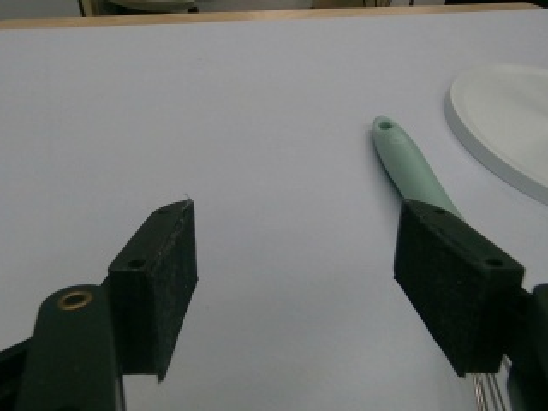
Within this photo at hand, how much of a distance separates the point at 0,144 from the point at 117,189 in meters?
0.093

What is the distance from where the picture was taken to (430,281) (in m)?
0.088

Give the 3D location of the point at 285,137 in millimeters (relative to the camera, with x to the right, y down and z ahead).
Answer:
(8, -51, 280)

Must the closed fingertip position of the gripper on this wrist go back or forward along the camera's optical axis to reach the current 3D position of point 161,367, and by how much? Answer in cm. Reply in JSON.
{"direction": "back", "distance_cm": 4.0}

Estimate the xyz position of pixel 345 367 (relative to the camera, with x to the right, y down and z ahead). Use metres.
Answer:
(0.032, 0.074, 0.172)

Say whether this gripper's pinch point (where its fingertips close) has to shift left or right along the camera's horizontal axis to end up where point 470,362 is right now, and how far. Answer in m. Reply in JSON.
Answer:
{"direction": "right", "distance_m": 0.035}

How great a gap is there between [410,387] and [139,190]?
0.181 m

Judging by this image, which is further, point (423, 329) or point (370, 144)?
point (370, 144)

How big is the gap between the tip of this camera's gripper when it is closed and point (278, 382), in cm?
8.6

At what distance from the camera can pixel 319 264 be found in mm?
207

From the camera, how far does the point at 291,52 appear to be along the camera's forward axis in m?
0.375

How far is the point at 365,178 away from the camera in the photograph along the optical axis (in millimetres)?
260

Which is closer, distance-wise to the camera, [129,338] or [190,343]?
[129,338]

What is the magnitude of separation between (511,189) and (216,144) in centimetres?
21.3

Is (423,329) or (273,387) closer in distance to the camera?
(273,387)

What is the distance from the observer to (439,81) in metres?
0.368

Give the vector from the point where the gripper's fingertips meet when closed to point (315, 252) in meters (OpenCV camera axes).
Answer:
(0.019, 0.019, 0.099)

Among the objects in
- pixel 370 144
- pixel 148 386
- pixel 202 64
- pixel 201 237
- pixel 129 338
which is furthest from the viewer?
pixel 202 64

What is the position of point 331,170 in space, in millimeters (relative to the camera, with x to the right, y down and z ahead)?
(40, -25, 262)

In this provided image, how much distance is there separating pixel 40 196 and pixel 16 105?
0.103m

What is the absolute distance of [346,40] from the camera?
407mm

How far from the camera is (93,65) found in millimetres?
318

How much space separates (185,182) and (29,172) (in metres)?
0.098

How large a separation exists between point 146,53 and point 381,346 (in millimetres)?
315

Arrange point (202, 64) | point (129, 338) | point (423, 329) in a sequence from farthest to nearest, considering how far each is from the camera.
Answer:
point (202, 64) → point (423, 329) → point (129, 338)

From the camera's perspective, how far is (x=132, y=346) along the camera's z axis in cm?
7.1

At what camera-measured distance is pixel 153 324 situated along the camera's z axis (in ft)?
0.230
